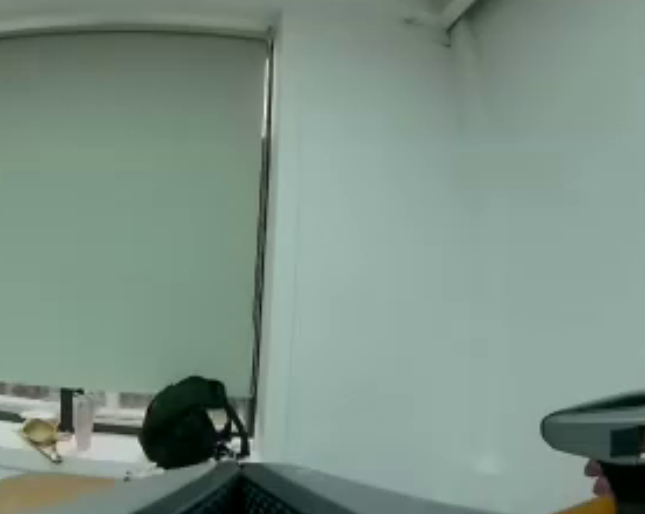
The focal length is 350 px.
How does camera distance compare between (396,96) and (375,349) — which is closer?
(375,349)

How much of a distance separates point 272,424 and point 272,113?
4.737 feet

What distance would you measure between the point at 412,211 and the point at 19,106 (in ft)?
6.663

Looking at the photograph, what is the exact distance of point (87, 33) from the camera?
4.885 ft

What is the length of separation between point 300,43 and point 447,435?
2.022 metres

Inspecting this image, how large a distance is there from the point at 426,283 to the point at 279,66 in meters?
1.237

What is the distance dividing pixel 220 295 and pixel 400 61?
152.1 cm

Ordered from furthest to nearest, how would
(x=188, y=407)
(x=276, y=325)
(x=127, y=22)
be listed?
1. (x=127, y=22)
2. (x=276, y=325)
3. (x=188, y=407)

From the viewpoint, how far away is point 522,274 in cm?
152.3

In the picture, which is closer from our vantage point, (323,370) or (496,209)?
(323,370)

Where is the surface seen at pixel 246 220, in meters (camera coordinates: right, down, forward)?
(-0.354, -0.177, 1.651)

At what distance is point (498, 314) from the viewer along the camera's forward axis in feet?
5.270

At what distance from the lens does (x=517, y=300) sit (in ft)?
5.004

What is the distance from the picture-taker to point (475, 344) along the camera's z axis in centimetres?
169.8

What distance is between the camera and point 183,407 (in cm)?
119.0

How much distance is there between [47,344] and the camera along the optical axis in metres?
1.252

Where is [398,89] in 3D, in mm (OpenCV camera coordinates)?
(405, -843, 1770)

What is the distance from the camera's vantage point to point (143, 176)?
1.507 m

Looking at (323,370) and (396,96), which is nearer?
(323,370)

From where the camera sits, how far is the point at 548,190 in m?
1.440

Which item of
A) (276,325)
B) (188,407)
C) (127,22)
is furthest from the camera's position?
(127,22)

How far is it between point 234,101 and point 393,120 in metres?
0.789

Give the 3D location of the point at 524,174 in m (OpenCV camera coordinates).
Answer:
(0.906, -0.373, 1.546)
